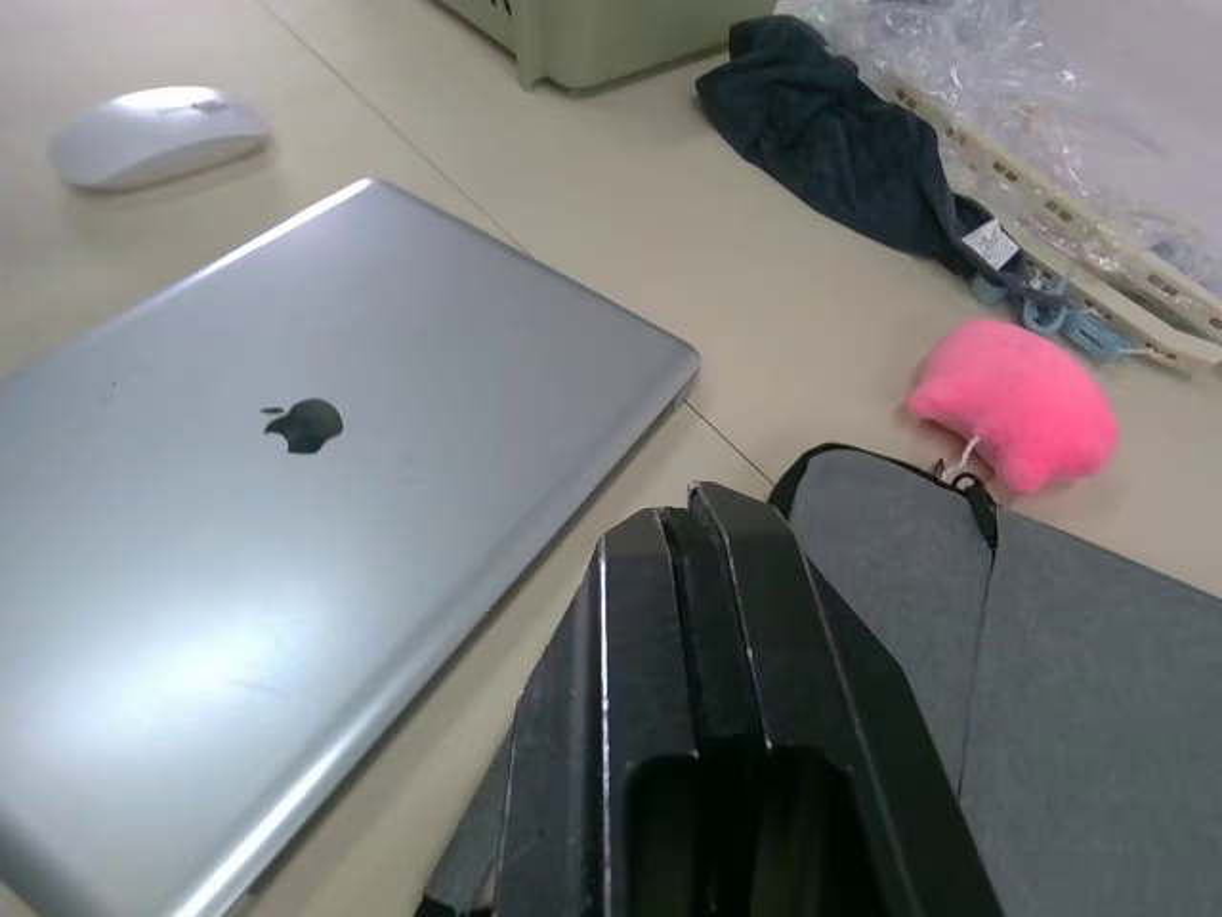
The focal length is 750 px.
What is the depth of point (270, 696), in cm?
25.3
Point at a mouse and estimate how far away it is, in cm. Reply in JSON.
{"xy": [142, 138], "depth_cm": 41.9}
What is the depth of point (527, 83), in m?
0.551
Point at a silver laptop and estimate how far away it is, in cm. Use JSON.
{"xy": [291, 472], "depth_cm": 31.4}
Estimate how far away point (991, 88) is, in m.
0.570
